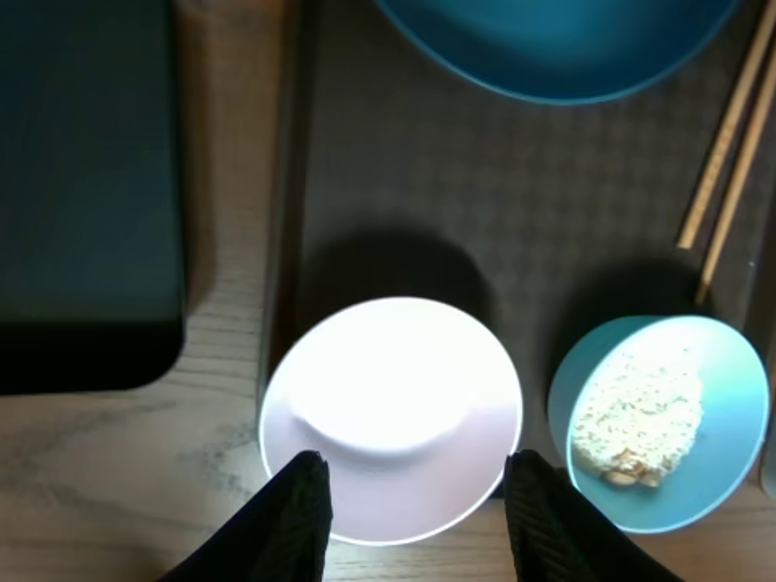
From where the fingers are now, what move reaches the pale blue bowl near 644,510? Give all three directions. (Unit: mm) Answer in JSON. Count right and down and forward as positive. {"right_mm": 130, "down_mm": 166, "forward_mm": 138}
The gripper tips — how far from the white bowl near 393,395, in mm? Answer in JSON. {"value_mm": 187}
